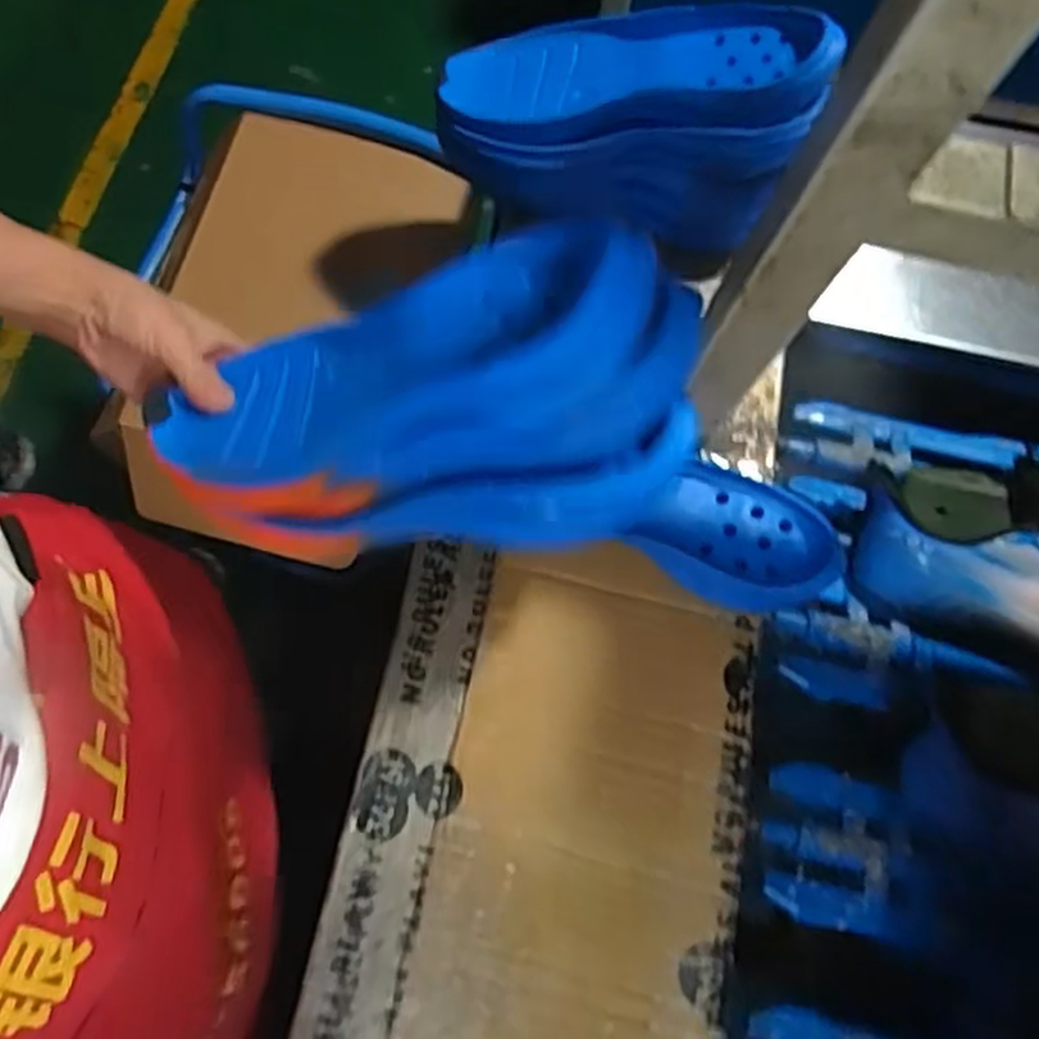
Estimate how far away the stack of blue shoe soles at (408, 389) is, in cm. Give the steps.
Edge pixels: (152, 425), (697, 425)
True span ~ 28.1 cm
Apparent span = 697 - 152 = 545 px
Focal length ~ 880 px
Depth = focal length * true span / apparent span = 880 * 28.1 / 545 = 45.4 cm
